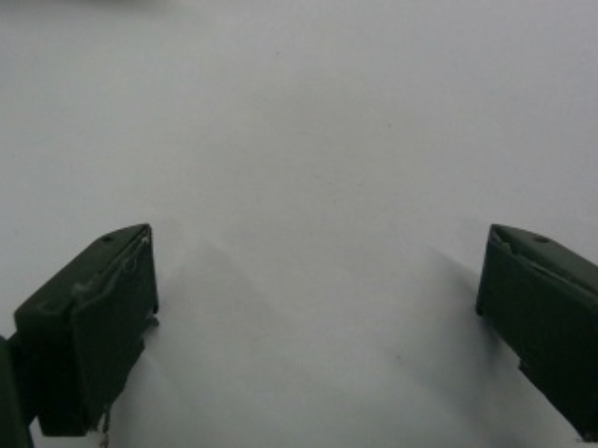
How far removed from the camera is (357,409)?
3.92 inches

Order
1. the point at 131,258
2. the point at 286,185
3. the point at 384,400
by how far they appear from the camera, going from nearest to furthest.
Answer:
the point at 131,258
the point at 384,400
the point at 286,185

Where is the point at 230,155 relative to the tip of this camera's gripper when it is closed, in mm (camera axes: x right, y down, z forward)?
(-26, -30, 16)

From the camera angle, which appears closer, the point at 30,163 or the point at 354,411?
the point at 354,411

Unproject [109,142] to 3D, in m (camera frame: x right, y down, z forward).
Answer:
(-0.061, -0.026, 0.128)

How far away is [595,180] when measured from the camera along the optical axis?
0.132m

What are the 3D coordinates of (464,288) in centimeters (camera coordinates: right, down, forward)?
(4.6, 1.8, 11.5)

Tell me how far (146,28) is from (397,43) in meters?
0.096

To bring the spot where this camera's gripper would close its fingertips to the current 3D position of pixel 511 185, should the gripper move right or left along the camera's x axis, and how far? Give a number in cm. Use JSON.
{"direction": "right", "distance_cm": 6.3}

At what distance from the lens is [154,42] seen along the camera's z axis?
15.0cm

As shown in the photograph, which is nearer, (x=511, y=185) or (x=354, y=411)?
(x=354, y=411)

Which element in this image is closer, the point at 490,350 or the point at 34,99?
the point at 490,350

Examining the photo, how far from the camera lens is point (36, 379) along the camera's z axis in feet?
0.198

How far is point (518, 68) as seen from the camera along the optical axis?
0.508 ft

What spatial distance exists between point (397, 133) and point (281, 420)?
0.095 metres

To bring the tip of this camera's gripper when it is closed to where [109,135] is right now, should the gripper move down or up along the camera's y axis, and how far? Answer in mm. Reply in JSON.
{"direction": "up", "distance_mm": 37}

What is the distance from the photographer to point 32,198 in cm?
11.8

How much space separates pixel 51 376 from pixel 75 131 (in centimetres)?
9.4

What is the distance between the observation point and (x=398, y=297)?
112mm

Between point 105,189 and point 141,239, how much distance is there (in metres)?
0.044

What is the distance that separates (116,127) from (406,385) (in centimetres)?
11.6

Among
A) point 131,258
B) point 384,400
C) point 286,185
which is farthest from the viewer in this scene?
point 286,185

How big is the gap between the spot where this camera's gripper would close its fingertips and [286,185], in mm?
25

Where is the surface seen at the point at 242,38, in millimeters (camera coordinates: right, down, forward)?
(-22, -71, 153)

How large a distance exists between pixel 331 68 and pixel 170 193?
0.245 ft

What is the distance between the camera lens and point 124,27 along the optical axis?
153 millimetres

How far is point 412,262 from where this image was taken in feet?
0.385
